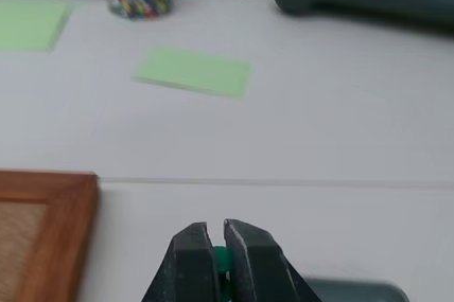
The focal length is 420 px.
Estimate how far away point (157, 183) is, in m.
0.21
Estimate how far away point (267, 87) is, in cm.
29.0
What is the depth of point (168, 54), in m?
0.32
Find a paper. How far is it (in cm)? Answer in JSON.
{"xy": [171, 67], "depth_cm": 30.3}
